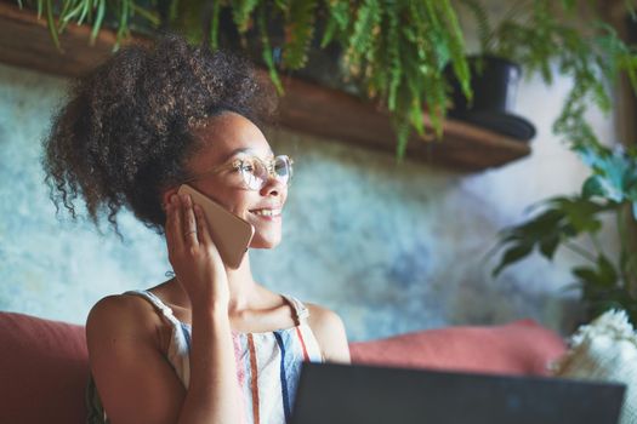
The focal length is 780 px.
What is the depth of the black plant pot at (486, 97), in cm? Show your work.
Endpoints: (446, 65), (534, 136)
Actual size ≈ 32.3 cm
Size in pixels = √((534 - 446)² + (136 - 65)²) = 113 px
Depth = focal length · actual size / size in pixels = 780 · 32.3 / 113 = 223.0 cm
